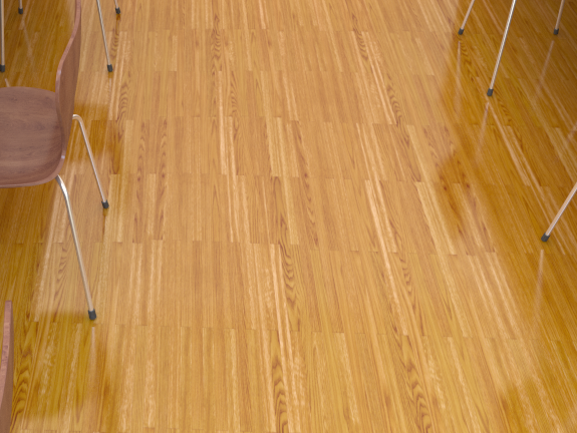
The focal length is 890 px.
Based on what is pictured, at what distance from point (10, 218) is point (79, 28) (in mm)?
744

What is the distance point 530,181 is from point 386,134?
454mm

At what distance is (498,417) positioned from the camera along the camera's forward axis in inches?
78.8

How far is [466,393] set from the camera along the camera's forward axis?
2.05 meters

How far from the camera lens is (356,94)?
9.66 feet

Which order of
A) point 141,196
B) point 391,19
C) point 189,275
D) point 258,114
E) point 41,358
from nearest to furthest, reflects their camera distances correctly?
point 41,358, point 189,275, point 141,196, point 258,114, point 391,19

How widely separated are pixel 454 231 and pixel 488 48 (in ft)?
3.39

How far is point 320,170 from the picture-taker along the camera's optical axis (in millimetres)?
2628

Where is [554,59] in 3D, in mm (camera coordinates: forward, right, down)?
(3180, 946, -560)

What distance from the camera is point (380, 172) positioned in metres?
2.63

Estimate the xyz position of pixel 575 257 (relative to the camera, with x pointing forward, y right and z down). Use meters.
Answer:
(2.41, 0.76, 0.11)

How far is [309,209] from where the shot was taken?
8.17 feet

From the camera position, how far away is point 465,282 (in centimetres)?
231

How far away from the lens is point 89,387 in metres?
2.00

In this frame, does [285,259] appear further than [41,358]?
Yes

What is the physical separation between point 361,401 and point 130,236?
77cm

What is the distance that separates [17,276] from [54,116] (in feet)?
1.40

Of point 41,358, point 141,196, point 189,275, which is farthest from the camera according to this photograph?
point 141,196

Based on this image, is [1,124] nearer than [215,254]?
Yes

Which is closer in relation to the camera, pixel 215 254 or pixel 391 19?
pixel 215 254

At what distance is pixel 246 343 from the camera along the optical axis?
2118mm

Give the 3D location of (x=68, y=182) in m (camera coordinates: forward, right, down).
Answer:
(2.52, -0.63, -0.10)

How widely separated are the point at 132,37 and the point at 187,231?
1060mm
